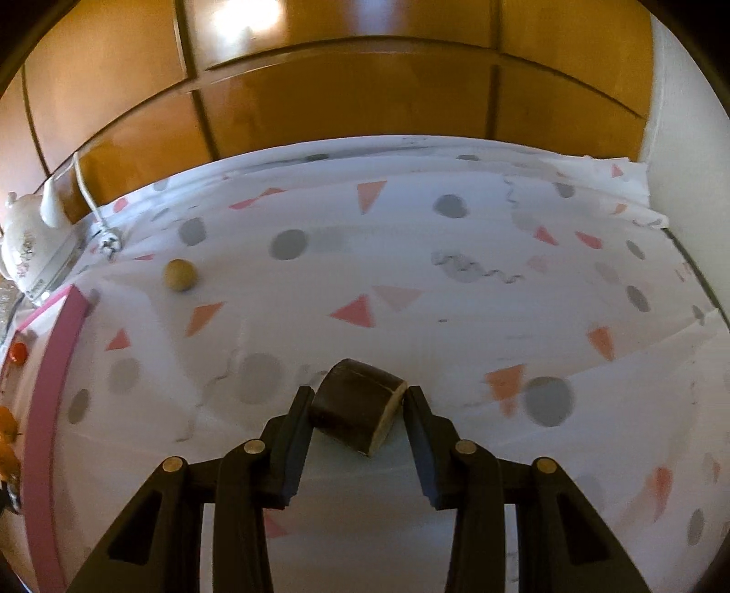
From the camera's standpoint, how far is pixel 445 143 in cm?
29.5

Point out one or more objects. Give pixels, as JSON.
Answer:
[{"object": "white wall", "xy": [685, 137]}]

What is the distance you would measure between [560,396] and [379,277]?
132 mm

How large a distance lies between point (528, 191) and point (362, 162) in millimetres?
182

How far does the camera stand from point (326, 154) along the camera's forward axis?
0.31 m

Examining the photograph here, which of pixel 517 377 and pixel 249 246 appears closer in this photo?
pixel 517 377

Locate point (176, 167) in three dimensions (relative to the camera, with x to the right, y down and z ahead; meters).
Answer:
(-0.265, -0.220, 0.302)

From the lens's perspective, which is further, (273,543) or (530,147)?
(530,147)

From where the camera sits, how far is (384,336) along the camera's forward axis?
6.00 inches

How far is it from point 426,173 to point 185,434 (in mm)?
257

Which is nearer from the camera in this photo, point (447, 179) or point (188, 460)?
point (188, 460)

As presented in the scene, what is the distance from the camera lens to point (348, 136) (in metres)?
0.31

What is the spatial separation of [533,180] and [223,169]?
1.194 feet

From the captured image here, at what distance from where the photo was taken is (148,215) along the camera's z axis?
0.949 feet

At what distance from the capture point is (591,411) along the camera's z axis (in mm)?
109

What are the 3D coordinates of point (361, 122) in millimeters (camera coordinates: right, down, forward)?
(4, -249, 294)

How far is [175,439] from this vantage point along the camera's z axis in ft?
0.38

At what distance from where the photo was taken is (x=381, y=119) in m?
0.29
